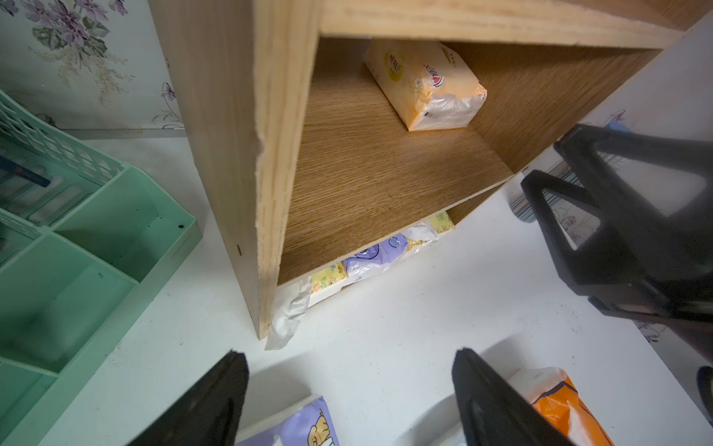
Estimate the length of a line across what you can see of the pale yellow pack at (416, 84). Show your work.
Actual span ~ 8.9 cm
Edges: (390, 102), (460, 56)
Span in pixels = sqrt((460 - 390)**2 + (102 - 56)**2) = 84 px
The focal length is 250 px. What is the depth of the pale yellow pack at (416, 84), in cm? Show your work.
Distance = focal length * actual span / span in pixels = 250 * 8.9 / 84 = 26.5 cm
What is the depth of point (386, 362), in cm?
32.2
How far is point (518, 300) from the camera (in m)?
0.438
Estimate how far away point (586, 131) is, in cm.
14.1
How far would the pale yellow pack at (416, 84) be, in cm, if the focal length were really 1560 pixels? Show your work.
Distance = focal length * actual span / span in pixels = 1560 * 8.9 / 84 = 165.3 cm
